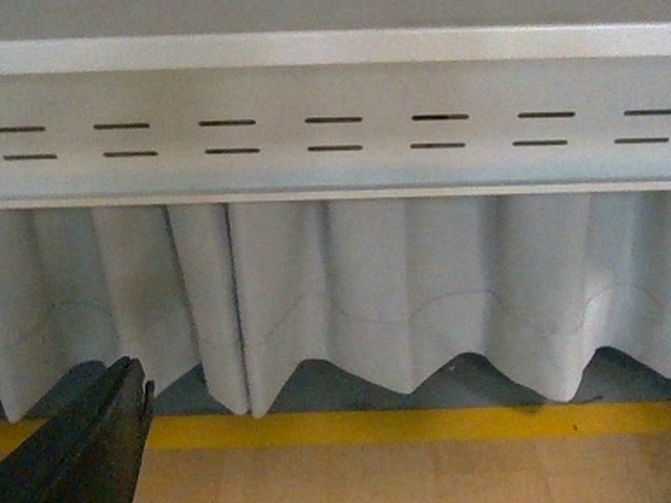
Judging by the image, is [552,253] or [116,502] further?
[552,253]

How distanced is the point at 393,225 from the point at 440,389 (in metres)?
0.24

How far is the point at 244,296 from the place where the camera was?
2.196 ft

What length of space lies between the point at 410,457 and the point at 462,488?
65 mm

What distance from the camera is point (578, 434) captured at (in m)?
0.79

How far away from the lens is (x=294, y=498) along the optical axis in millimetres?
749

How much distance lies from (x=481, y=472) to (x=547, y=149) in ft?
1.25

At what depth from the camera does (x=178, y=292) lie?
0.74 meters

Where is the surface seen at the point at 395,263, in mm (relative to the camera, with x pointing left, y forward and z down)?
(-62, 718, 12)

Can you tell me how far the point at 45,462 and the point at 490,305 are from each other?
2.372ft

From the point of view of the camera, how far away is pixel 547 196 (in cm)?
65.3

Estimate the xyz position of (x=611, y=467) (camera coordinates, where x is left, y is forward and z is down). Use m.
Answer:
(-0.298, 0.754, 0.233)

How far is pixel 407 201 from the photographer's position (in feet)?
2.32

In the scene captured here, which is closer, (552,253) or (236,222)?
(236,222)

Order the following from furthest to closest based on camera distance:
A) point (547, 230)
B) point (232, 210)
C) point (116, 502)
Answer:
1. point (547, 230)
2. point (232, 210)
3. point (116, 502)

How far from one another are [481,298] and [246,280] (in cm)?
27.7

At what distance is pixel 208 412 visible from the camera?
32.64 inches

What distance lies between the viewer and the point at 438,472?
0.76m

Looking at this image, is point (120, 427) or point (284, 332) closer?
point (120, 427)

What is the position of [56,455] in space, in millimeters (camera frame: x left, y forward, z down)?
(31, 78, 23)

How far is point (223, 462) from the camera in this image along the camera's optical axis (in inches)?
30.93

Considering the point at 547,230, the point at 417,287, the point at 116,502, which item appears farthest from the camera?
the point at 417,287

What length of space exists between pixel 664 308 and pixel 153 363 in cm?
55.6
